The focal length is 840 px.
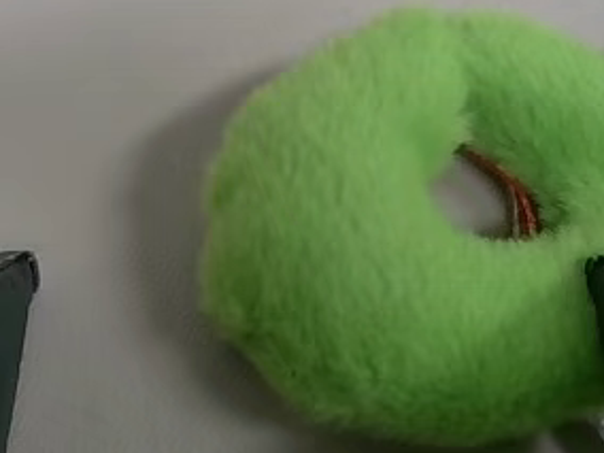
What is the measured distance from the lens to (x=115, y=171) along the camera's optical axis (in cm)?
11.3

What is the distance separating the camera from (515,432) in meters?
0.100

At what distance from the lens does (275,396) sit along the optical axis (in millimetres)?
105

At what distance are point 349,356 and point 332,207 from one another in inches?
0.63

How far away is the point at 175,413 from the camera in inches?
3.95

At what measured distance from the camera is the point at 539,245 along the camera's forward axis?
0.103 metres

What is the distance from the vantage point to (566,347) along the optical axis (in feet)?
0.321

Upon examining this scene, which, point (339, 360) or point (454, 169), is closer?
point (339, 360)

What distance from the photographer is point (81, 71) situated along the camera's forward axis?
119 millimetres

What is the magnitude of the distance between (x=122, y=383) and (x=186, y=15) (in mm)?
58

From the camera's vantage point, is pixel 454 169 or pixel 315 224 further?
pixel 454 169

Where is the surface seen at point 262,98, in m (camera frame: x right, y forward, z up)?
(-0.005, 0.098, 0.015)

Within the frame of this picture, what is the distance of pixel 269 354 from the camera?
0.295ft

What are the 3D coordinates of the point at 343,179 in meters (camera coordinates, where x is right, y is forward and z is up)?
(0.004, 0.093, 0.005)

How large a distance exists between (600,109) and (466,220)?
24 mm
